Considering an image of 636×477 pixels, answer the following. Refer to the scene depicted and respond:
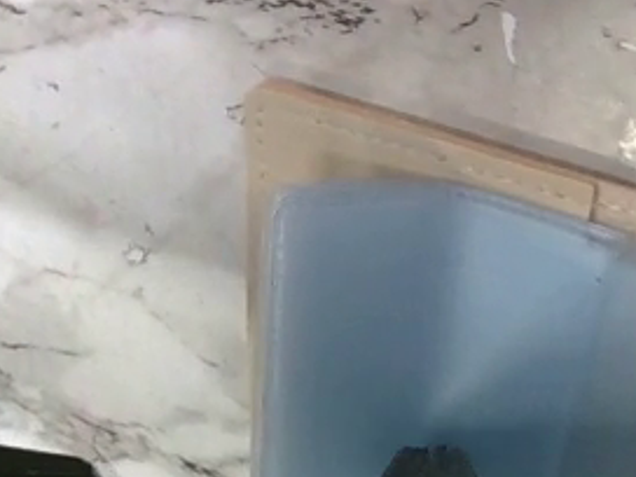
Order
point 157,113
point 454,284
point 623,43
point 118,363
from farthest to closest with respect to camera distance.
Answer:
point 118,363 > point 157,113 > point 454,284 > point 623,43

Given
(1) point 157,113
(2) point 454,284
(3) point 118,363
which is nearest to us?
(2) point 454,284

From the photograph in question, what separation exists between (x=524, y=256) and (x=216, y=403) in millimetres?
84

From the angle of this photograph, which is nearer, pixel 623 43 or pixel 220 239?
pixel 623 43

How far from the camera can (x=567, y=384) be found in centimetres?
13.5

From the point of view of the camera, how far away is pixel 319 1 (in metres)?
0.144

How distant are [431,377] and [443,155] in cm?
3.5

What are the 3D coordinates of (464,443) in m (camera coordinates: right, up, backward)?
(0.024, -0.033, -0.146)

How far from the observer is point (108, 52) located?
17.4 centimetres

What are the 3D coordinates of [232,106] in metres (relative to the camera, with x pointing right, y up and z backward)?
(-0.014, 0.022, -0.161)

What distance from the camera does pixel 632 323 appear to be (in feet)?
0.411

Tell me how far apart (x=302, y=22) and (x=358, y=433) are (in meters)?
0.066

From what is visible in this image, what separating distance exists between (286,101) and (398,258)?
3.3 cm

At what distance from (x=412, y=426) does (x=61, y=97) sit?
0.092 m

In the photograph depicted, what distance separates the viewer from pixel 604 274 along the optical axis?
0.126 meters

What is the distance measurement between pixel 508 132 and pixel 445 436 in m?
0.050

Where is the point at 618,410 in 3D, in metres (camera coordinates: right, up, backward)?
(0.045, -0.025, -0.131)

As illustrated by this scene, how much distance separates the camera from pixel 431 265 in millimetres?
139

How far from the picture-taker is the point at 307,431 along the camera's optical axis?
0.153m

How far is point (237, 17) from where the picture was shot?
0.154m

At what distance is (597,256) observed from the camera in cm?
12.5

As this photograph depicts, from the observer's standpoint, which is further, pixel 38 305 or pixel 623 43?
pixel 38 305

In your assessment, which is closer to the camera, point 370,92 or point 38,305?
point 370,92
